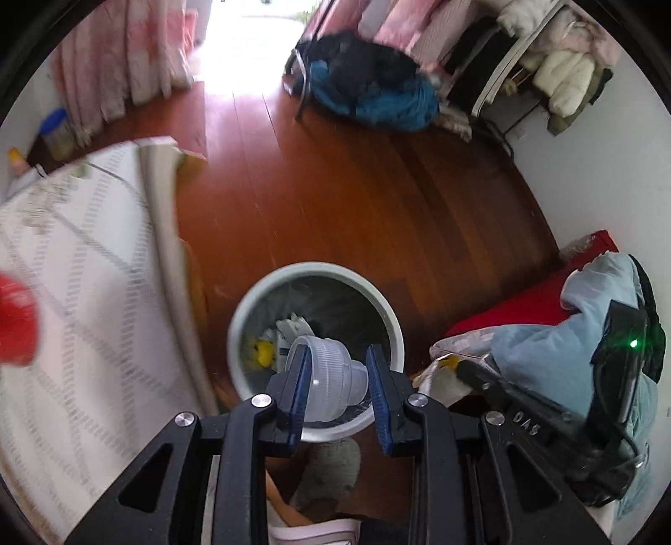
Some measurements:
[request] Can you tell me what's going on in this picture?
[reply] A gripper is holding a clear plastic item over a lined bin on a wooden floor, with a patterned cloth-covered surface on one side and clothes and fabric piled around the room.
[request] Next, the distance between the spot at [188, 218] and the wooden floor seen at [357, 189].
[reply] 0.522m or so.
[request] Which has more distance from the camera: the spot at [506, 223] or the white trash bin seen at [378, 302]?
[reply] The spot at [506, 223], by depth.
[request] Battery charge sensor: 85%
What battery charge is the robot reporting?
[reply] 85%
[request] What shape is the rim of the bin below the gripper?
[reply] Round
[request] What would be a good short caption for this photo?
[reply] A gripper holds a clear plastic item above a bin.
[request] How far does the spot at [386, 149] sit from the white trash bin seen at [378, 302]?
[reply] approx 0.793m
